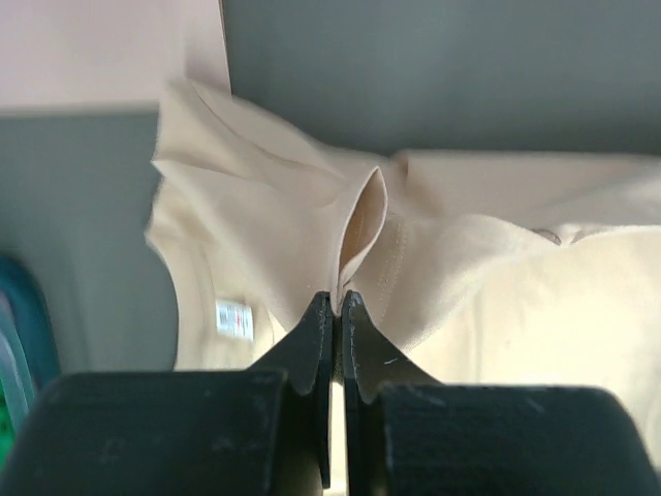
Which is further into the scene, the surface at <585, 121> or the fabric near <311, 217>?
The surface at <585, 121>.
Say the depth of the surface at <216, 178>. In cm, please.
23.8cm.
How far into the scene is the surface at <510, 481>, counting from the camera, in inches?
1.1in.
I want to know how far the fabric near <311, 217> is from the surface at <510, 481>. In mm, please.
207mm.
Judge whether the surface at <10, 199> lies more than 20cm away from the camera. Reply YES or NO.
YES.
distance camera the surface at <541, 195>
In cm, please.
30.7cm.
